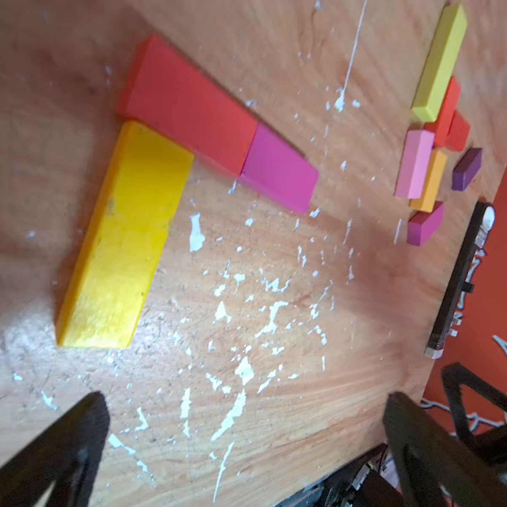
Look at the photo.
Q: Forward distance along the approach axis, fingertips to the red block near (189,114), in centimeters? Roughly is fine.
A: 7
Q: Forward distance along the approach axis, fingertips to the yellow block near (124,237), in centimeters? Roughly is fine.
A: 5
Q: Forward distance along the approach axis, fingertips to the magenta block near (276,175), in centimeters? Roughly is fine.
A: 10
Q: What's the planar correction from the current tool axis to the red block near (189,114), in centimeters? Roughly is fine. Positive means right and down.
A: (-2, -8)
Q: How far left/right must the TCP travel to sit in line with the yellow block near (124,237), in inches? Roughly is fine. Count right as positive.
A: -2
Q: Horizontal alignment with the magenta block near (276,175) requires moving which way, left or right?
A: right
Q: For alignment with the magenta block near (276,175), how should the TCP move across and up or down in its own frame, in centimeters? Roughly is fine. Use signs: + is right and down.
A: (2, -5)
